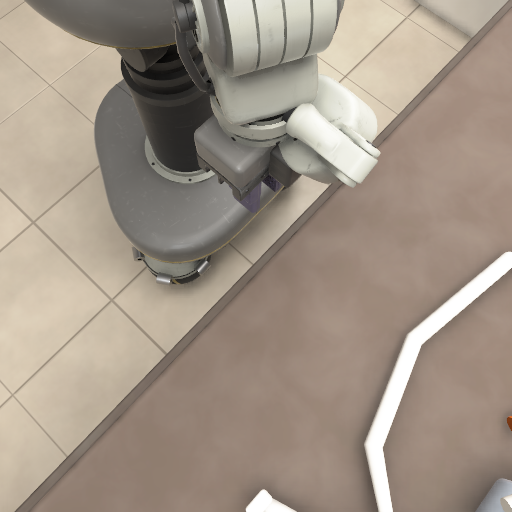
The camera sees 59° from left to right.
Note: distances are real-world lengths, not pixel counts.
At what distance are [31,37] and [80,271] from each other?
814mm

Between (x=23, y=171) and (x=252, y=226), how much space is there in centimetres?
67.4

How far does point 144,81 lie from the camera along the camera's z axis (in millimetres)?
733

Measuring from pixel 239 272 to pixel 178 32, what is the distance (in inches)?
38.53

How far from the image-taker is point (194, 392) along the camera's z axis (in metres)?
0.421

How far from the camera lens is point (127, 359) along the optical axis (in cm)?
113.4

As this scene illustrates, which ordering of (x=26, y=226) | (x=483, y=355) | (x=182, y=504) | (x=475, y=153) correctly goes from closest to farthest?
(x=182, y=504), (x=483, y=355), (x=475, y=153), (x=26, y=226)

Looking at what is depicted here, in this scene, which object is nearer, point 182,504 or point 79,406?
point 182,504

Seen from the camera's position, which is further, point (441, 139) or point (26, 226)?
point (26, 226)

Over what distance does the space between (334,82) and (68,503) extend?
404 millimetres

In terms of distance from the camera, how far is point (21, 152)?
4.319ft

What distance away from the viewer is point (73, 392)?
110.8cm

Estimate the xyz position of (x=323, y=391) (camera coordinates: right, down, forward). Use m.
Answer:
(0.063, 0.126, 0.422)

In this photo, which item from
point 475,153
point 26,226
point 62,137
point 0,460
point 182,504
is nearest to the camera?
point 182,504

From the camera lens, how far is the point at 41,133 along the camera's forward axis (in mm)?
1337

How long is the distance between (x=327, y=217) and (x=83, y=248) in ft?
3.026

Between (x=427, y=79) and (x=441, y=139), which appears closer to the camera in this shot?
(x=441, y=139)

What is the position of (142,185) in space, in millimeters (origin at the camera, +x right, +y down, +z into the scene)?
(-249, -155, 998)

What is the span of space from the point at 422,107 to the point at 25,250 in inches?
42.62

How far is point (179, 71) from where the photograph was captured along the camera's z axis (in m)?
0.727

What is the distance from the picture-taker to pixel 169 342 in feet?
3.766

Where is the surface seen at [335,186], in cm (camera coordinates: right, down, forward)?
(8.5, -7.5, 48.9)

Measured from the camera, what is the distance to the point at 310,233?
47.1 cm
